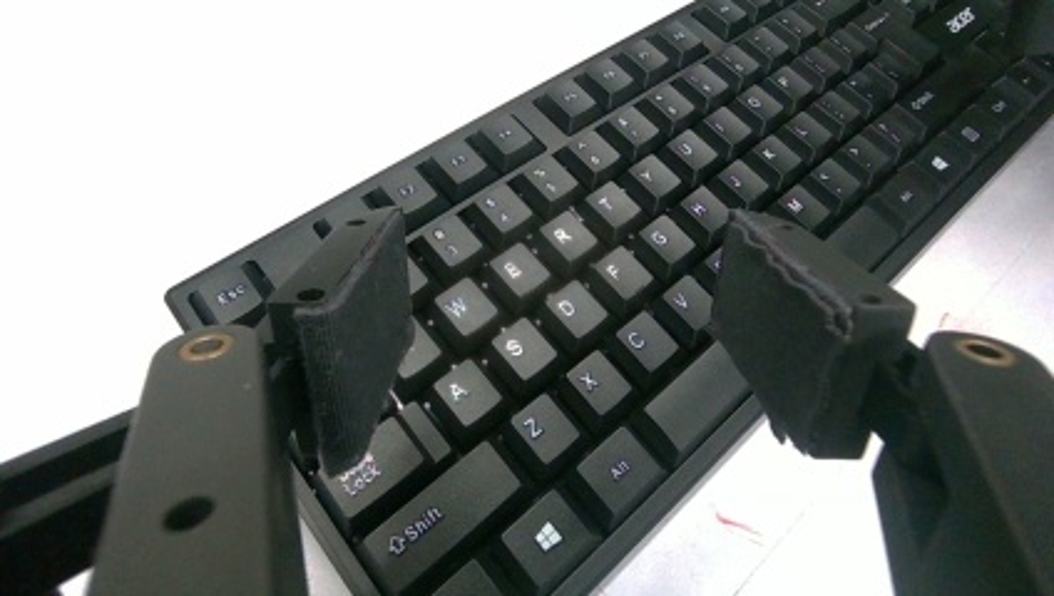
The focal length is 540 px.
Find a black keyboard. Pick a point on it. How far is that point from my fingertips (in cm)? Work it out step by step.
Where the fingertips would meet: pixel (551, 274), depth ≈ 10.8 cm
Black keyboard: pixel (824, 112), depth ≈ 19.7 cm
Ahead = object depth - fingertip depth = 19.7 - 10.8 = 8.9 cm
Right of the fingertips ≈ 10.4 cm
Down from the fingertips ≈ -6.3 cm
Total distance = √(ahead² + right² + down²) = √(8.9² + 10.4² + (-6.3)²) = 15.1 cm
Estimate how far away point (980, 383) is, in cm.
6.4
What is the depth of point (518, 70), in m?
0.22
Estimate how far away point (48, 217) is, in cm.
16.8
